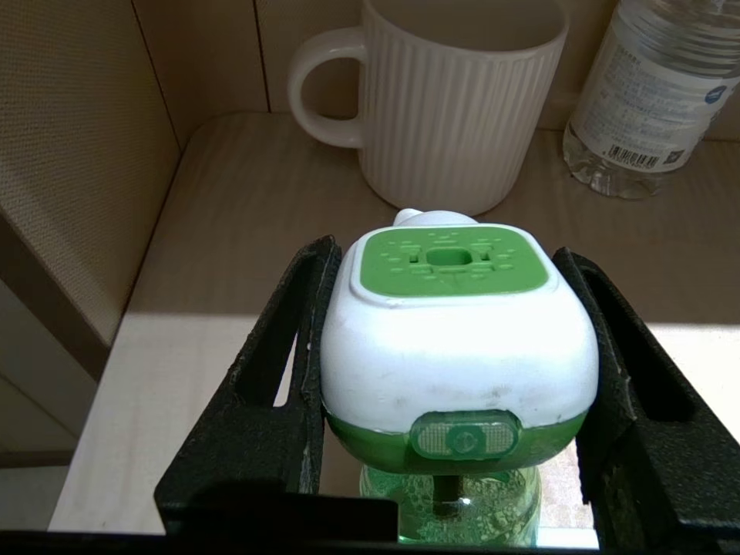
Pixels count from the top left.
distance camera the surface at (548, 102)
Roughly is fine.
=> Approximately 304 millimeters
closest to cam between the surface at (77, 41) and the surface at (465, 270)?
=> The surface at (465, 270)
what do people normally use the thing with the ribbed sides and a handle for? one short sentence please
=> it's normally used for drinking hot drinks like coffee or tea.
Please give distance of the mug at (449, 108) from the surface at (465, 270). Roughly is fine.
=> Approximately 154 millimeters
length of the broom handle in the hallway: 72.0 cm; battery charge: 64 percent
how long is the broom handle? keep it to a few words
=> 72.0 cm
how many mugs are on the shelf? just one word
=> one
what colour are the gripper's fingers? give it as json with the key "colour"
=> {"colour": "black"}
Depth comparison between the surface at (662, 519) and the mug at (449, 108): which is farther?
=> The mug at (449, 108)
